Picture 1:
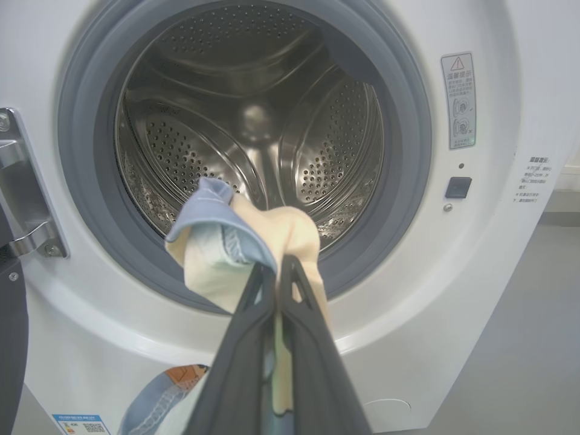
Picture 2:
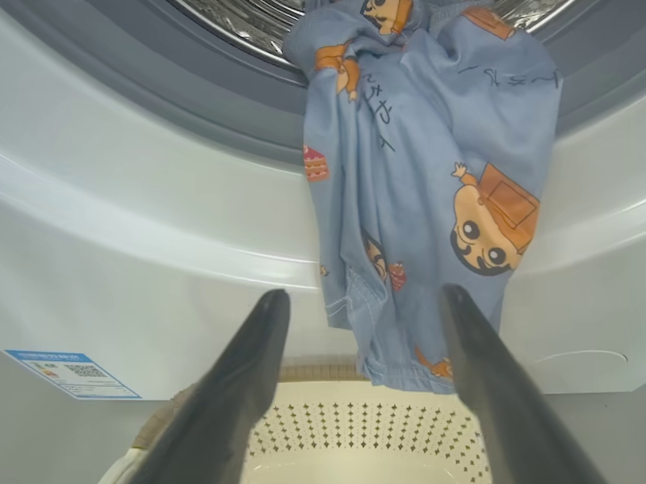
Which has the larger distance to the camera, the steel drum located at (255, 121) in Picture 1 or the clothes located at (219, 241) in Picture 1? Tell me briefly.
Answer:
The steel drum is further away.
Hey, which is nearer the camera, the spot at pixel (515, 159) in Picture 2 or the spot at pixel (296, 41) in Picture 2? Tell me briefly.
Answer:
The spot at pixel (515, 159) in Picture 2 is nearer.
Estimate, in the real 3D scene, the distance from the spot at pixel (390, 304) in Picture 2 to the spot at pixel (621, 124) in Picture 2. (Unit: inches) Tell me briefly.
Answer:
5.8 inches
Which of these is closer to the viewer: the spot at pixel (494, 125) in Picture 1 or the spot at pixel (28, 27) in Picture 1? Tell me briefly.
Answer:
It looks like the spot at pixel (28, 27) in Picture 1 is nearer.
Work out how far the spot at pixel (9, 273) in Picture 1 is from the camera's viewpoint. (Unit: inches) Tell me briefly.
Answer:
Looks like 9.4 inches.
